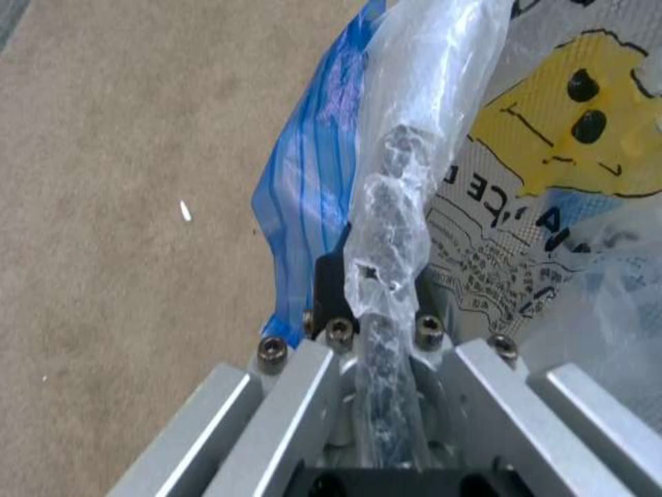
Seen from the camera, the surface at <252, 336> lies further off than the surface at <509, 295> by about 18.9 cm.
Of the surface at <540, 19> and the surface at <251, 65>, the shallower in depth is the surface at <540, 19>.
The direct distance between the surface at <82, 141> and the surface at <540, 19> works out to 58.4 cm.
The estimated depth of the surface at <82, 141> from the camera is 49.5 cm.
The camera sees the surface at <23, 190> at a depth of 46.7 cm.
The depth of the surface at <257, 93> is 54.4 cm.
